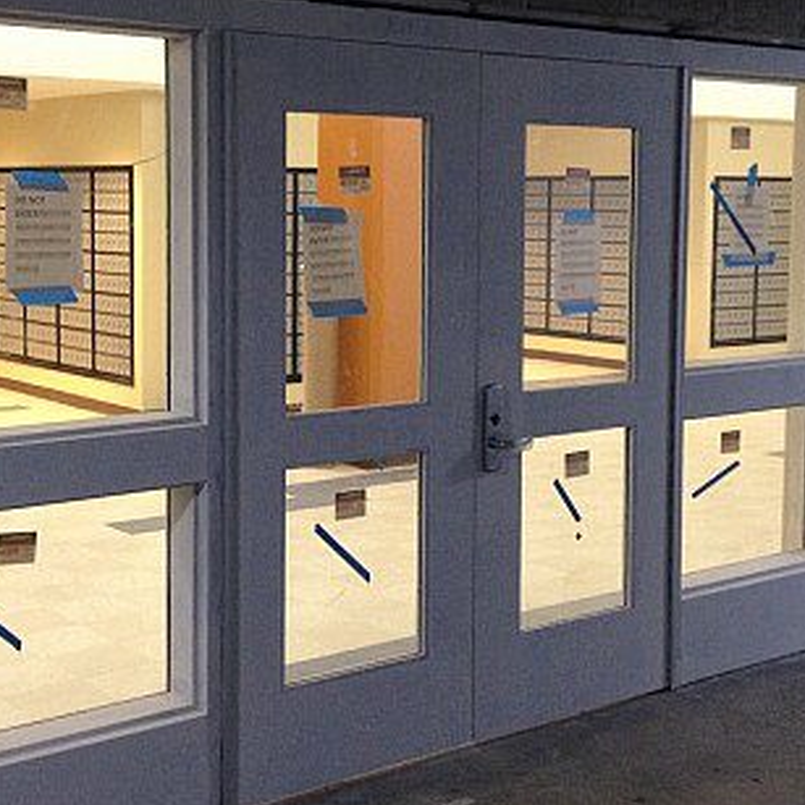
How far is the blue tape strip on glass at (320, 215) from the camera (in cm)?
389.1
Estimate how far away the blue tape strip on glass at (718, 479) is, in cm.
494.5
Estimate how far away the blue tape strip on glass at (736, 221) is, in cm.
503.9
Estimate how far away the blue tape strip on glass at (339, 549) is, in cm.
395.7
